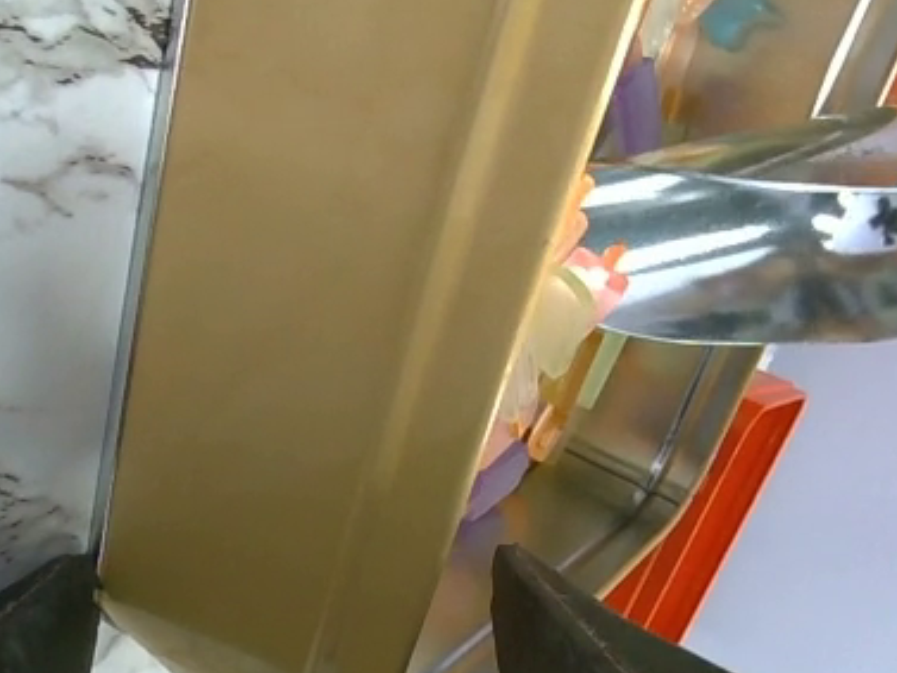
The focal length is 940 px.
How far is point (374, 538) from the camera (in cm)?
11.8
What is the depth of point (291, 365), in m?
0.119
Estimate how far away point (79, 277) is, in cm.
12.3
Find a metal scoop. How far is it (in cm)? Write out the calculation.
Location: (886, 222)
Opposite edges: (807, 124), (847, 342)
Span in the image = √((847 − 807)² + (342 − 124)²) = 222 px
True span ≈ 4.3 cm
Depth = focal length × true span ÷ span in the image = 940 × 4.3 ÷ 222 = 18.2 cm
